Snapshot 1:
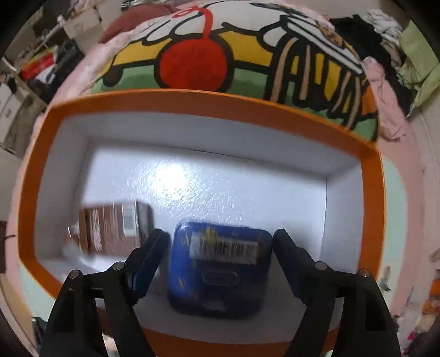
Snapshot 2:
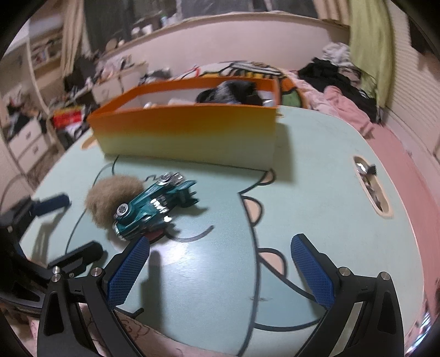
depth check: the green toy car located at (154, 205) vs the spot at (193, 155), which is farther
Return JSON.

{"estimate": "spot at (193, 155)"}

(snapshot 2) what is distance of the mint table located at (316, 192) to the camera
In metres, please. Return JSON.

{"estimate_m": 0.146}

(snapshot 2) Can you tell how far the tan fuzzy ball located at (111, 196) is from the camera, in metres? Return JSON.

{"estimate_m": 0.111}

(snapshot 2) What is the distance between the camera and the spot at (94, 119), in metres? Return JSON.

{"estimate_m": 0.164}

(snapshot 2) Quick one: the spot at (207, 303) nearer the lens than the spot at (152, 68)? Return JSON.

{"estimate": true}

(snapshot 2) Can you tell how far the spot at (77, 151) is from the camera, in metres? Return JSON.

{"estimate_m": 0.253}

